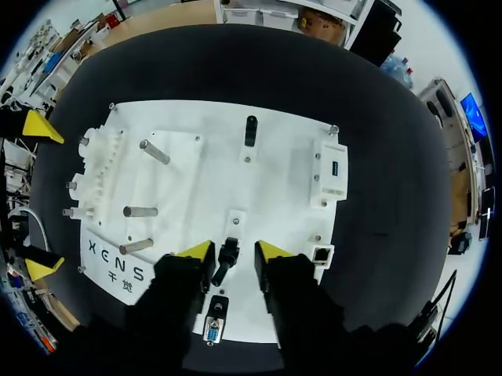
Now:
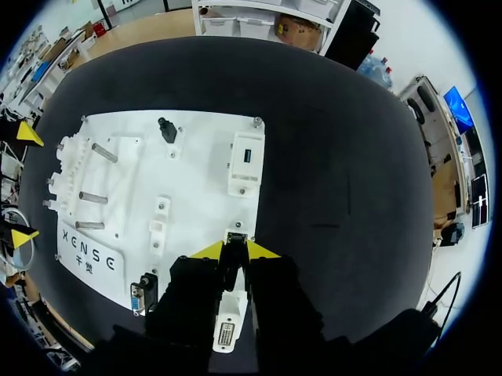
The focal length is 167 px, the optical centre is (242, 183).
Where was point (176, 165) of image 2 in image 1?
[251, 172]
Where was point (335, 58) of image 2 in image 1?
[358, 55]
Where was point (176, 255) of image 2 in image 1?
[253, 273]
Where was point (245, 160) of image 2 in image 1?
[333, 173]
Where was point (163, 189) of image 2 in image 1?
[236, 199]
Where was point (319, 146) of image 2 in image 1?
[378, 158]
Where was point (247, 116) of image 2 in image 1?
[318, 121]
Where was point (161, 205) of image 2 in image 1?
[235, 220]
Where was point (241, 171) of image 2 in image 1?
[330, 184]
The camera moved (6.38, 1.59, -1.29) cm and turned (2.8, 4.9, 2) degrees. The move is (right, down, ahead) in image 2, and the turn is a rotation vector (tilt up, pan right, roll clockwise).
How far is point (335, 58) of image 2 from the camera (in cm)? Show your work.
Same point in image 1: (358, 55)
Lens distortion: too large to triangulate
Estimated depth ≈ 99.2 cm
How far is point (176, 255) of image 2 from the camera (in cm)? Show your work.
Same point in image 1: (253, 273)
Lens distortion: too large to triangulate
Estimated depth ≈ 14.3 cm
